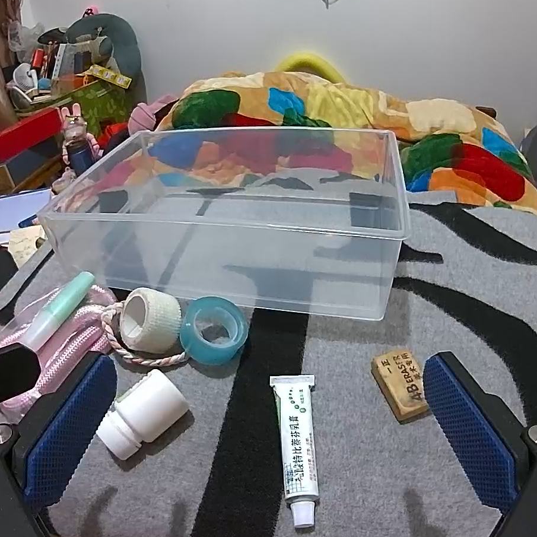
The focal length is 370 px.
The side of the image the blue tape roll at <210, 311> must move toward to reach the wooden block at <398, 372> is the right.
To reach the blue tape roll, the tube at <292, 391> would have to move horizontally in the image, toward the left.
